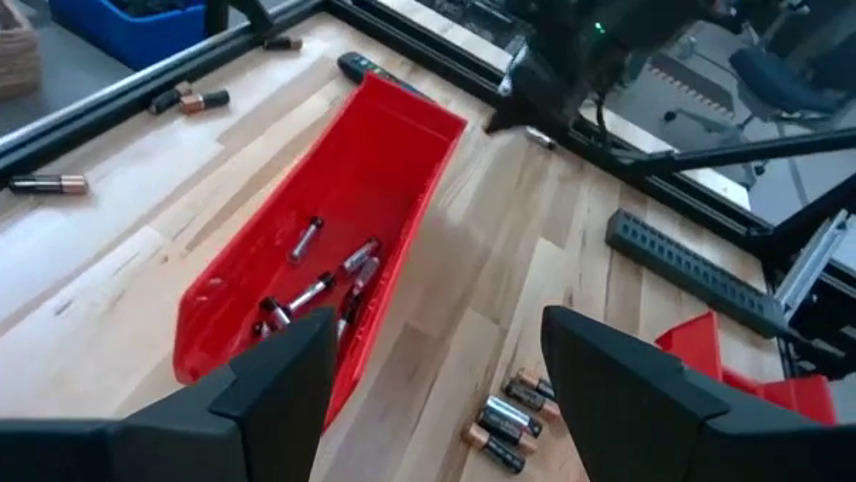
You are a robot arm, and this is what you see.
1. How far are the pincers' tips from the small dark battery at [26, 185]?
Roughly 15.2 inches.
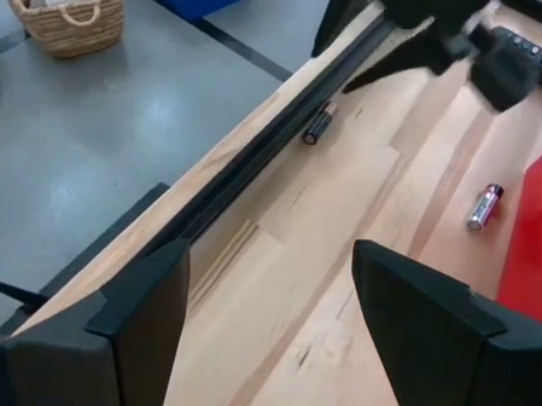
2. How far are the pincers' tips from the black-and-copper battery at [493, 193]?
Roughly 11.8 inches.
